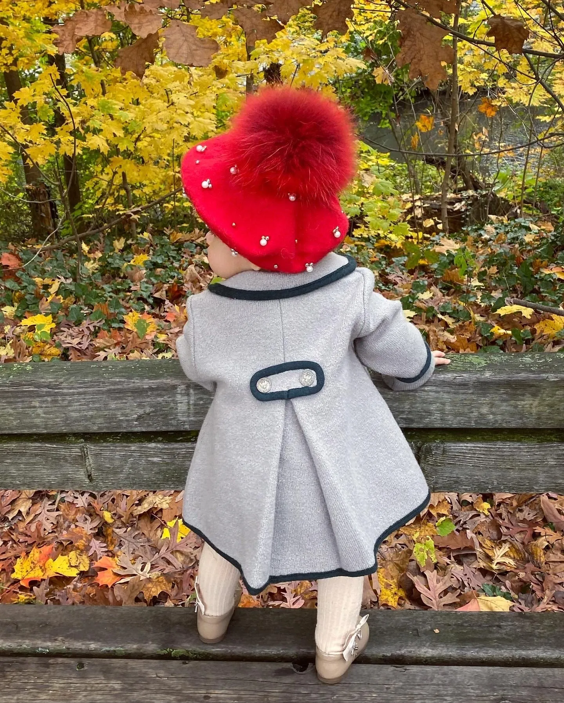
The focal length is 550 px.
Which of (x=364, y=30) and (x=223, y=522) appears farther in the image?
(x=364, y=30)

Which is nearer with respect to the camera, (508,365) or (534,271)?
(508,365)

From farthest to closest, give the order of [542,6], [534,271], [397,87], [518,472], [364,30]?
[397,87], [364,30], [542,6], [534,271], [518,472]

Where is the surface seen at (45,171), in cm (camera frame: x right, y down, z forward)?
(-309, -235, 718)

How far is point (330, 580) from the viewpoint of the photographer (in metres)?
1.53

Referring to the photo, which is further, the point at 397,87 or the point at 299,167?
the point at 397,87

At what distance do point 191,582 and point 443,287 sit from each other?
3.12 metres

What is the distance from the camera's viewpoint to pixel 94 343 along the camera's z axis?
3807 mm

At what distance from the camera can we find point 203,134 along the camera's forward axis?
545 cm

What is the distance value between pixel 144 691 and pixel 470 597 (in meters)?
1.35

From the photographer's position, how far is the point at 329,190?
128cm

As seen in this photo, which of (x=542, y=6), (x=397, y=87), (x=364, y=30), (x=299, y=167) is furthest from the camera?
(x=397, y=87)

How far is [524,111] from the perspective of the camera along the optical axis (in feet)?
27.1

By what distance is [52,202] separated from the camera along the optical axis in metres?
7.60

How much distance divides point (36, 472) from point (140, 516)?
1101 millimetres

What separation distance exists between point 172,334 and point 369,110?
10.7 meters

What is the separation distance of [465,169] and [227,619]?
7.54 meters

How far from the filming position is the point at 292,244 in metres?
1.30

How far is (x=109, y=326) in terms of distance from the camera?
4.02m

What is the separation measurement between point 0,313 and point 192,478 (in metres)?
3.25

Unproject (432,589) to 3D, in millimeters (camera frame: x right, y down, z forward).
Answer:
(620, 981, 2264)

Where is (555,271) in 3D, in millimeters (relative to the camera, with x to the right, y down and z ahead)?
(2037, -599, 4098)

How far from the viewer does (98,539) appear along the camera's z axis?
8.72 ft
